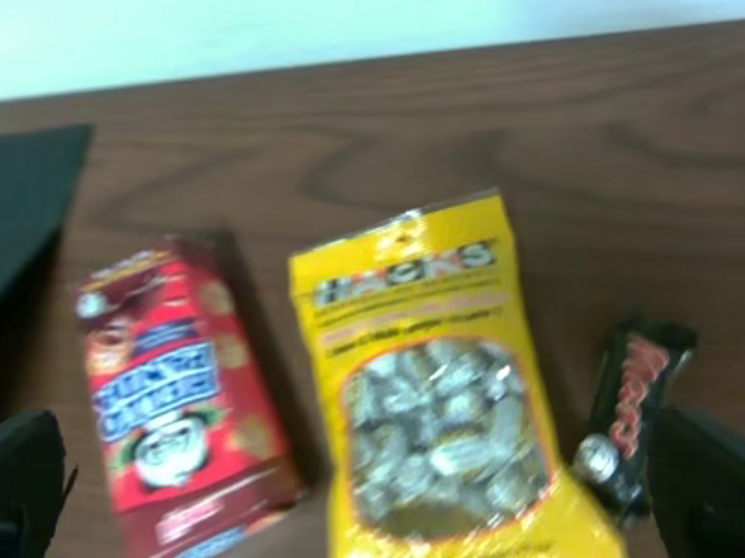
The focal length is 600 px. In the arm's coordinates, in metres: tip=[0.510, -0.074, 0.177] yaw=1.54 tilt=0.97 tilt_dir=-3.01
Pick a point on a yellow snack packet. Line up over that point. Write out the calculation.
Yellow snack packet: pixel (456, 495)
Spot straight below the gripper: (445, 530)
Error right in the image ≈ 0.005 m
Error up in the image ≈ 0.012 m
Image right, in the arm's axes = (cos(yaw), sin(yaw)) = (cos(1.54), sin(1.54)) = (0.031, 1.000)
Image up, in the arm's axes = (-sin(yaw), cos(yaw)) = (-1.000, 0.031)
Move = error right * image right + error up * image up = 0.005 * (0.031, 1.000) + 0.012 * (-1.000, 0.031) = (-0.012, 0.005) m
Target = tip + move = (0.510, -0.074) + (-0.012, 0.005) = (0.498, -0.069) m
Length of the move = sqrt((-0.012)^2 + 0.005^2) = 0.013 m
Lined up before the move (within 0.02 m)? 0.013 < 0.02, so yes
